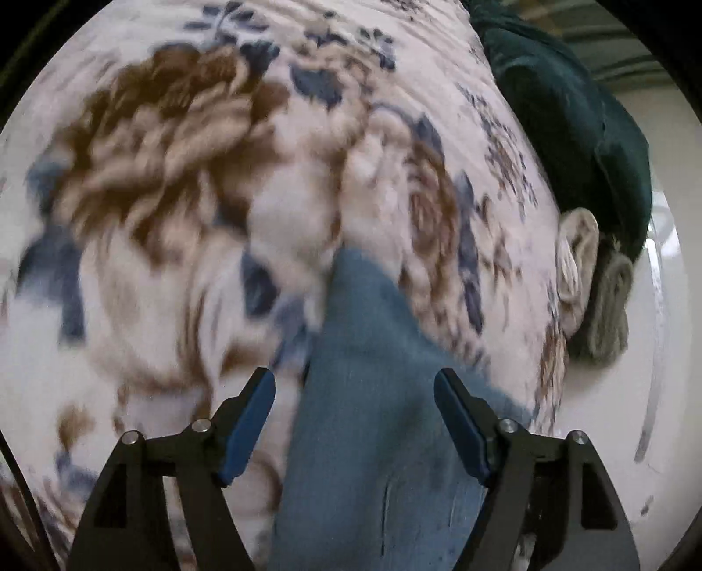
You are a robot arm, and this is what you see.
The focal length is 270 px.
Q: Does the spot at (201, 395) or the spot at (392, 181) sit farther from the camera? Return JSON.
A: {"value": "spot at (392, 181)"}
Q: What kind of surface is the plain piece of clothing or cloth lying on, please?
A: A floral-patterned fabric cover
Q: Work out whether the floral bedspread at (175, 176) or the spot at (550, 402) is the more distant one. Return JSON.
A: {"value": "spot at (550, 402)"}
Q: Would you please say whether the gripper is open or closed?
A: The gripper is open.
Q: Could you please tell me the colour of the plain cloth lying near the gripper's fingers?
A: Greyish blue
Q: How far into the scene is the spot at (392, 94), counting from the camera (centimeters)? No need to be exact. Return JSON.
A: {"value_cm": 19}
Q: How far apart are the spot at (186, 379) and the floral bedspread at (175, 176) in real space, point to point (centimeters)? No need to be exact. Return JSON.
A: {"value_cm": 10}
